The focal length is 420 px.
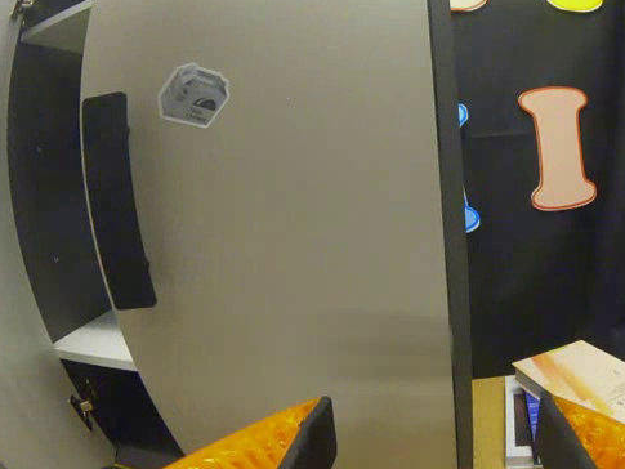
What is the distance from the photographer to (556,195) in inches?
30.07

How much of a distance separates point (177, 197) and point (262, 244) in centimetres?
6.5

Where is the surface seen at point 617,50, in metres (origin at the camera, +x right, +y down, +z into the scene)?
(0.691, -0.518, 0.690)

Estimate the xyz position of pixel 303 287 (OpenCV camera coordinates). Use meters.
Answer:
(-0.007, 0.040, 0.271)

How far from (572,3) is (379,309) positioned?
975 millimetres

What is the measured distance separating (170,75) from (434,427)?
360 mm

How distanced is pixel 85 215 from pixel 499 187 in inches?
29.84

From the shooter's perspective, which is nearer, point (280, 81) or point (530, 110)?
point (280, 81)

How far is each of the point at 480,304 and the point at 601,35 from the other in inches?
31.24

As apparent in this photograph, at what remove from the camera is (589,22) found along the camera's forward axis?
692mm

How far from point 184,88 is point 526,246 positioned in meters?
0.773

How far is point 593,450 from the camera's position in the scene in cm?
8.1

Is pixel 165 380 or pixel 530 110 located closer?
pixel 165 380

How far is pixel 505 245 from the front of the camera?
78.3 cm

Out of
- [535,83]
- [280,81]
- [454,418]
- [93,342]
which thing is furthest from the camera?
[535,83]

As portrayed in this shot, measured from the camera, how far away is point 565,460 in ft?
0.295

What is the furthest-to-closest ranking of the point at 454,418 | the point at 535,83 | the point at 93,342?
the point at 535,83
the point at 93,342
the point at 454,418

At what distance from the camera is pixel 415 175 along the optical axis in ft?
0.849

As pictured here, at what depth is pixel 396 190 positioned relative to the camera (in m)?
0.260

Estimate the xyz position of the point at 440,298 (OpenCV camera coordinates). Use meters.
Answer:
(0.088, 0.052, 0.276)

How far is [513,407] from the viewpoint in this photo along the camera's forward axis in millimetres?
595

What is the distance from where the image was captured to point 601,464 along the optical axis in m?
0.074

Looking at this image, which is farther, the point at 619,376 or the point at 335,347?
the point at 619,376
